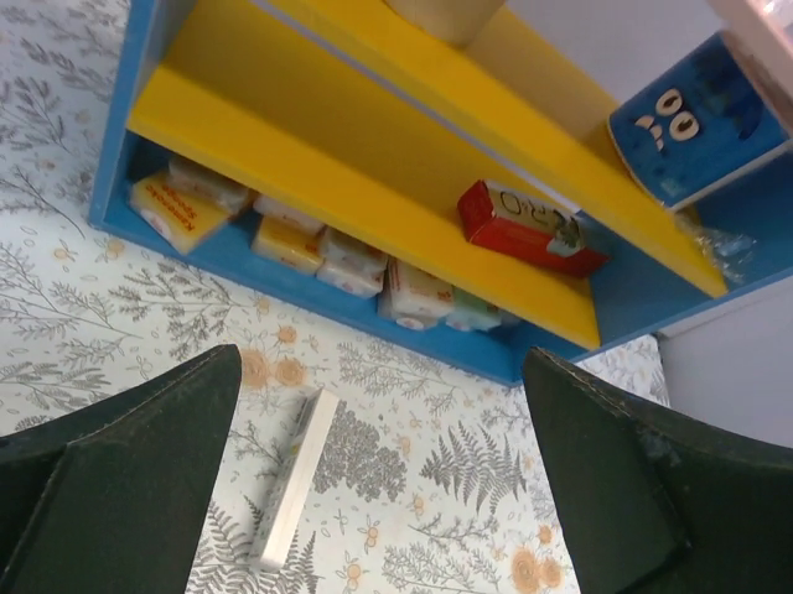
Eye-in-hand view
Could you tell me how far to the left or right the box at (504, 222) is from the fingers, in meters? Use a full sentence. The TCP must translate sideways to align with the box at (504, 222), by 0.109m right.
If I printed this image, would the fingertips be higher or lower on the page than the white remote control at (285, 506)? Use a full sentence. In the image, the fingertips appear higher than the white remote control at (285, 506).
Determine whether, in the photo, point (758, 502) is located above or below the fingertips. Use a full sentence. In the photo, point (758, 502) is below the fingertips.
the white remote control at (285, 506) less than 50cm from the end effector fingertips Yes.
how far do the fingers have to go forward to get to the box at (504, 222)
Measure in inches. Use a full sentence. Projected onto the approach axis, the distance from the fingertips to the box at (504, 222) comes to 10.4in.
